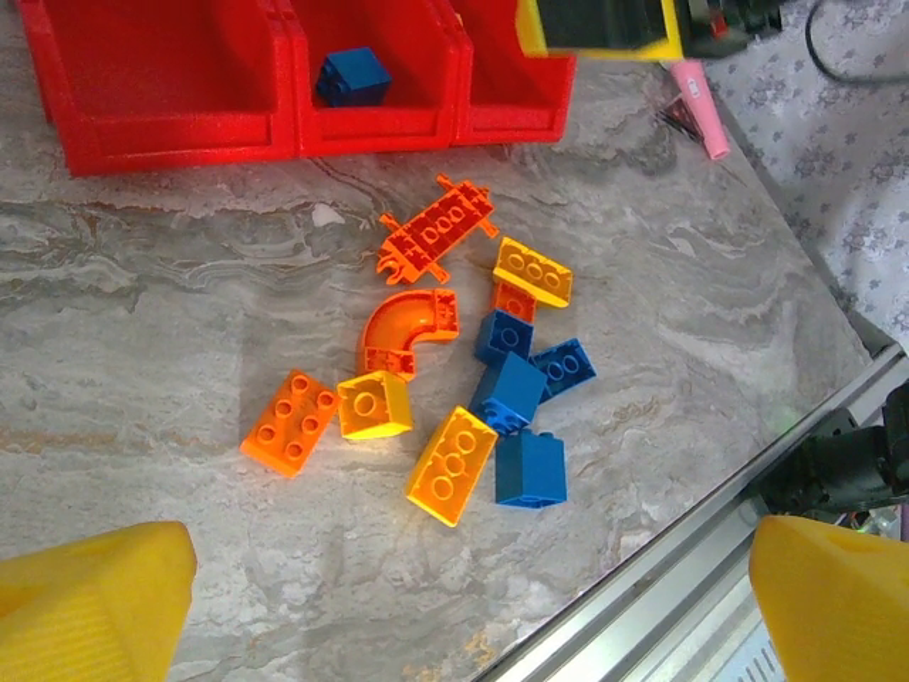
Question: If the yellow brick at (526, 269) were exchanged with the pink toy microphone, would the yellow brick at (526, 269) have to travel leftward in the camera's view?
(A) no
(B) yes
Answer: (A)

Question: If this photo were mirrored by mistake, on which side of the pink toy microphone would the yellow brick at (526, 269) appear, right or left?
(A) left
(B) right
Answer: (B)

Question: If the pink toy microphone were put where the yellow brick at (526, 269) is and the yellow brick at (526, 269) where the pink toy microphone is, would the yellow brick at (526, 269) be moving toward the camera?
(A) yes
(B) no
Answer: (B)

Question: A horizontal line sweeps up the photo from the bottom edge. Which of the yellow lego at (449, 468) or the pink toy microphone does it touch first?
(A) the yellow lego
(B) the pink toy microphone
Answer: (A)

Question: A graduated filter darkens the photo progressively toward its top edge. Which of the yellow lego at (449, 468) or the pink toy microphone gets darkened more?
(A) the yellow lego
(B) the pink toy microphone
Answer: (B)

